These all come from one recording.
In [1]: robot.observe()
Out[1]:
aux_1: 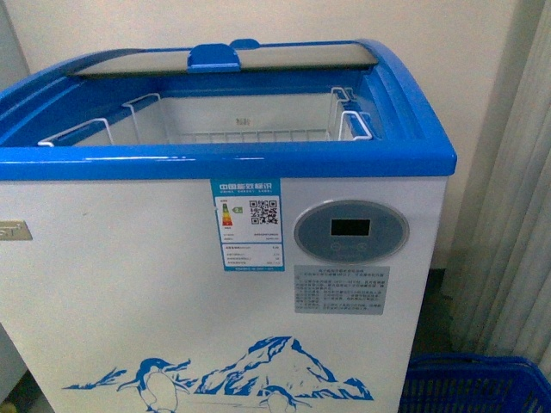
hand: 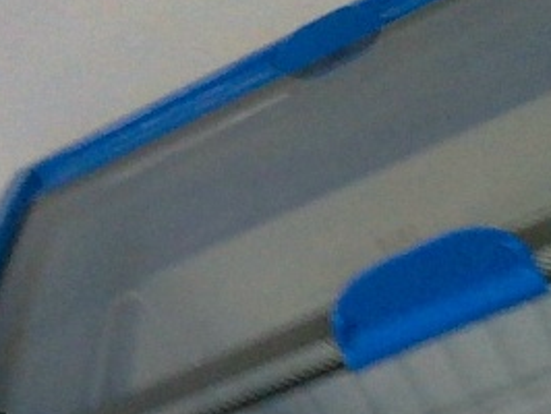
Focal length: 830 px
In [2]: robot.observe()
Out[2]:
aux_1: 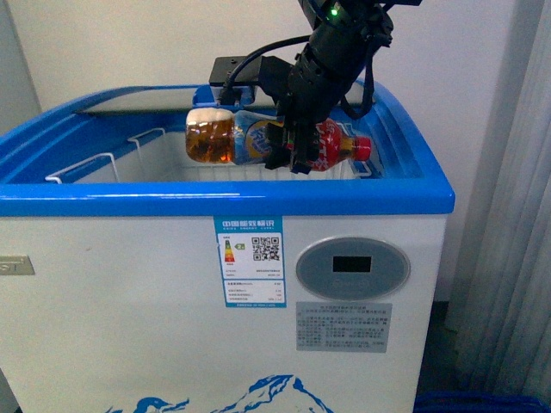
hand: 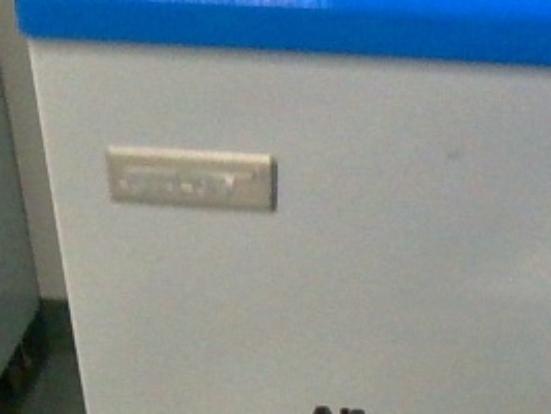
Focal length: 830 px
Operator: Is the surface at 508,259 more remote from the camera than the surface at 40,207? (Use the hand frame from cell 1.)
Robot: No.
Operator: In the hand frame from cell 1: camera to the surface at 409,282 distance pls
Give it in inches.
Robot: 11.9 in.
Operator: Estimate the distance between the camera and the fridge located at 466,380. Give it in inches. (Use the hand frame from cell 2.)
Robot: 14.8 in.
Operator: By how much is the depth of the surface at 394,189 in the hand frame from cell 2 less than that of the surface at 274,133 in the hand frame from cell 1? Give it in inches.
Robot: 7.3 in.
